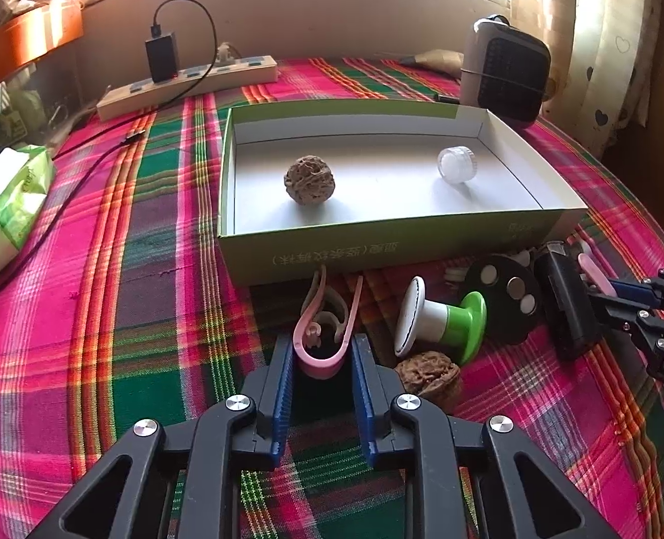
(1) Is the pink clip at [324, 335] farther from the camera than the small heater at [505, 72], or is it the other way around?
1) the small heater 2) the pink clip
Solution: 1)
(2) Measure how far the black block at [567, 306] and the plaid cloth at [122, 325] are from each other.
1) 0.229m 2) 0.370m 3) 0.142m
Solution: 1)
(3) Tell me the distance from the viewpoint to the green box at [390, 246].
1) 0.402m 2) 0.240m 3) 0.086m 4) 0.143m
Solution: 4)
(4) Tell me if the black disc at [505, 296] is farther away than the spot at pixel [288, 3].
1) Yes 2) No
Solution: 2)
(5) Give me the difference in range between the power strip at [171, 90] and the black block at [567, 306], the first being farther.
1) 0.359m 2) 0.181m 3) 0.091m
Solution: 2)
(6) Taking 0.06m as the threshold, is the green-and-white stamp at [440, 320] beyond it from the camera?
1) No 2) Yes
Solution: 2)
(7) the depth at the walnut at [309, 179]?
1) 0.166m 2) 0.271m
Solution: 1)
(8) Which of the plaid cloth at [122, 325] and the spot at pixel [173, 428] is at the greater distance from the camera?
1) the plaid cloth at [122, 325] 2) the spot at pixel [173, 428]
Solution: 1)
